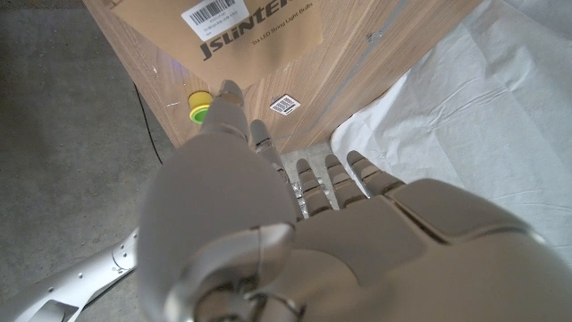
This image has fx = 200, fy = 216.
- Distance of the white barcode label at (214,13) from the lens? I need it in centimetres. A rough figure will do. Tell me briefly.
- Depth: 16 cm.
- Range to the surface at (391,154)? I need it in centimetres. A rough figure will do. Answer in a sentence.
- I'd say 79 cm.
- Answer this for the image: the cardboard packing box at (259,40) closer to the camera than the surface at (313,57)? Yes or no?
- yes
